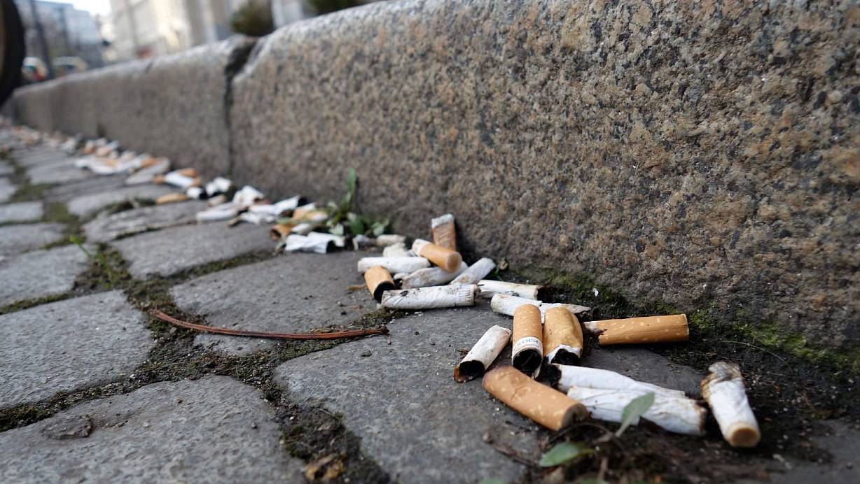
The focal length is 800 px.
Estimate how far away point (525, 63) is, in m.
0.265
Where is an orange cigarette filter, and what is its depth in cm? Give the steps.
Pixel: (533, 398)
Endpoints: (484, 375), (580, 420)
Span in the image = √((580 - 484)² + (420 - 375)²) = 106 px
True span ≈ 2.6 cm
Depth = focal length × true span / span in the image = 800 × 2.6 / 106 = 19.6 cm
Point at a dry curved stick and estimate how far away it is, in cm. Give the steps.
Pixel: (267, 335)
Endpoints: (150, 312), (386, 333)
Span in the image = √((386 - 150)² + (333 - 312)²) = 237 px
True span ≈ 7.8 cm
Depth = focal length × true span / span in the image = 800 × 7.8 / 237 = 26.3 cm
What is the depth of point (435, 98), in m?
0.308
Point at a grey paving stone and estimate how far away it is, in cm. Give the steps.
Pixel: (277, 298)
Endpoints: (179, 306), (363, 280)
Span in the image = √((363 - 179)² + (306 - 280)²) = 186 px
True span ≈ 6.8 cm
Depth = focal length × true span / span in the image = 800 × 6.8 / 186 = 29.2 cm
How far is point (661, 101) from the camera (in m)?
0.228
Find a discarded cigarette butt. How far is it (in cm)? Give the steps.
Pixel: (655, 414)
Endpoints: (568, 395), (704, 419)
Span in the image = √((704 - 568)² + (419 - 395)²) = 138 px
True span ≈ 3.3 cm
Depth = focal length × true span / span in the image = 800 × 3.3 / 138 = 19.1 cm
